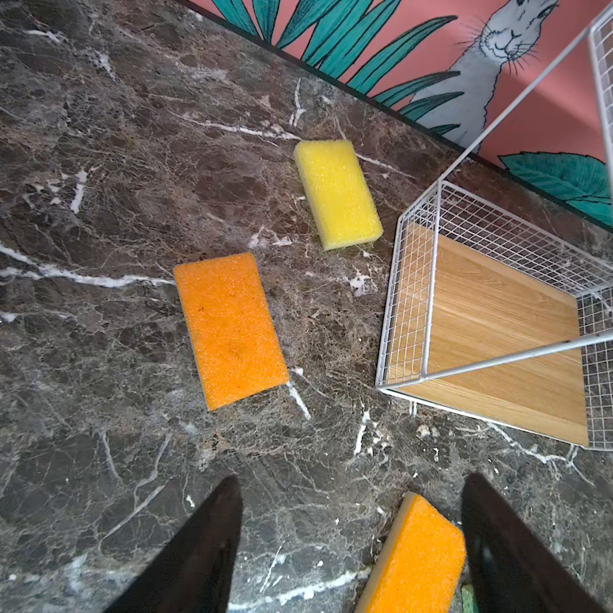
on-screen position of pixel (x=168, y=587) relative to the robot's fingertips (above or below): Below.
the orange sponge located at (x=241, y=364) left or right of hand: Left.
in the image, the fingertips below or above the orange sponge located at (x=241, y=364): Below.
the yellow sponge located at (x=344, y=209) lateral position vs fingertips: Left: 0.7 centimeters.
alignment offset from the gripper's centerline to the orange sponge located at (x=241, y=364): Left: 9.1 centimeters and down: 8.9 centimeters.
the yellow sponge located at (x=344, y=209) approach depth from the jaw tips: 31.2 centimeters.
